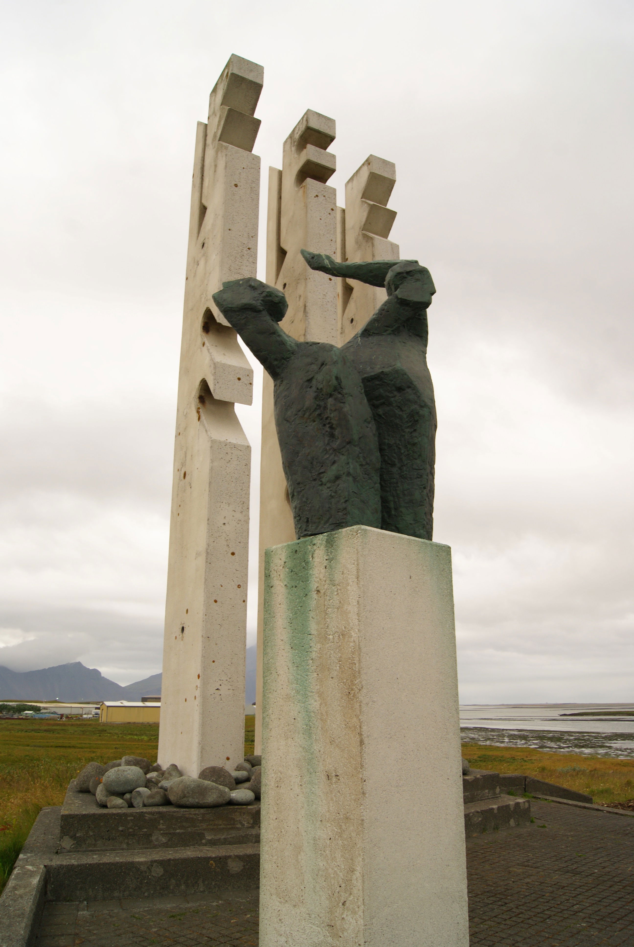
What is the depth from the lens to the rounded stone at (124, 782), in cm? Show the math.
Edge pixels: (104, 786), (143, 772)
Actual size parallel to the image plane ≈ 31.9 cm
Apparent size = sqrt((143 - 104)^2 + (786 - 772)^2) = 41 px
Focal length ≈ 650 px
Distance from the camera = focal length * actual size / apparent size = 650 * 31.9 / 41 = 505.7 cm
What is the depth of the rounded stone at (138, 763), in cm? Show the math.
Edge pixels: (121, 758), (151, 769)
Actual size parallel to the image plane ≈ 28.8 cm
Apparent size = sqrt((151 - 121)^2 + (769 - 758)^2) = 32 px
Distance from the camera = focal length * actual size / apparent size = 650 * 28.8 / 32 = 585.0 cm
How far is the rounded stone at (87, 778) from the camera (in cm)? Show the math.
Edge pixels: (99, 763), (77, 790)
Actual size parallel to the image plane ≈ 29.8 cm
Apparent size = sqrt((99 - 77)^2 + (790 - 763)^2) = 35 px
Distance from the camera = focal length * actual size / apparent size = 650 * 29.8 / 35 = 553.4 cm
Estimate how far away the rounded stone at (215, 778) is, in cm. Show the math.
Edge pixels: (199, 773), (235, 786)
Actual size parallel to the image plane ≈ 32.5 cm
Apparent size = sqrt((235 - 199)^2 + (786 - 773)^2) = 38 px
Distance from the camera = focal length * actual size / apparent size = 650 * 32.5 / 38 = 555.9 cm
